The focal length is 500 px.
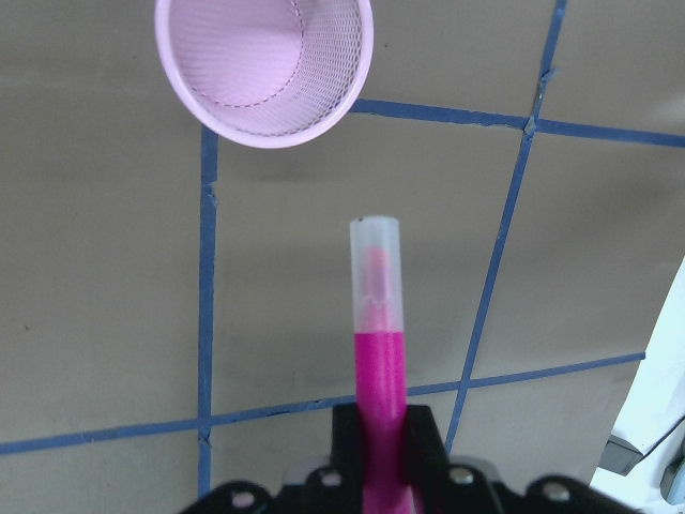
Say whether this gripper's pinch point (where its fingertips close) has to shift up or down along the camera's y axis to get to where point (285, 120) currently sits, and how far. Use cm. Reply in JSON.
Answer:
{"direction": "up", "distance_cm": 12.6}

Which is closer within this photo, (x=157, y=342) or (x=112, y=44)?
(x=112, y=44)

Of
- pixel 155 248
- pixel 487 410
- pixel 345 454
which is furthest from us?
pixel 487 410

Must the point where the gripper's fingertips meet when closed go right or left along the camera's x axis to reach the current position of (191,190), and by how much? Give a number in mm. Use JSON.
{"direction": "left", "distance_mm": 108}

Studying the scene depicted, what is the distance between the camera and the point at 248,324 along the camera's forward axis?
367 mm

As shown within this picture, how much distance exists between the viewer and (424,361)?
1.455 feet

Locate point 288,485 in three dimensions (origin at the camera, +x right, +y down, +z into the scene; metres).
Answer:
(-0.013, 0.055, 0.119)

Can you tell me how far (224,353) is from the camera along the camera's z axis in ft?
1.213

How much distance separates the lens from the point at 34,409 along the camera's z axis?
13.23 inches

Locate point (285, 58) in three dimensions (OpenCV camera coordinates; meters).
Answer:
(-0.035, -0.118, 0.295)

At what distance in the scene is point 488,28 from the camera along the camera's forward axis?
0.338 metres

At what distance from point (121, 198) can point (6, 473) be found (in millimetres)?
220

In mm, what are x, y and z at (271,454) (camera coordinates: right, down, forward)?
(-63, 169, 425)

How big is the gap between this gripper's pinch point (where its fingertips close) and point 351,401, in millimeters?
281

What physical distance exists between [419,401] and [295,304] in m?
0.169

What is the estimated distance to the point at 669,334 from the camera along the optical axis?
0.691m

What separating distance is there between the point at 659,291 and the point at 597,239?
128mm

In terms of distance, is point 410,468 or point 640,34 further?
point 640,34

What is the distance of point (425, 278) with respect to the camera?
0.406 meters

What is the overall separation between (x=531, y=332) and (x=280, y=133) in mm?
350

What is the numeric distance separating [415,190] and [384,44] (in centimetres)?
10.4

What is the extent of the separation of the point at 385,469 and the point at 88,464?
316 mm

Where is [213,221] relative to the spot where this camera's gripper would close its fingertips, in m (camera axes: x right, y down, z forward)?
(-0.098, -0.081, 0.166)

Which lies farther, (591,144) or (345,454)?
(591,144)

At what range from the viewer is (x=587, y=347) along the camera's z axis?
1.691ft

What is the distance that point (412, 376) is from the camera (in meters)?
0.445

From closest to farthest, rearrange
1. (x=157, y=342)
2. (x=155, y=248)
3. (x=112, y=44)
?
(x=112, y=44) → (x=155, y=248) → (x=157, y=342)
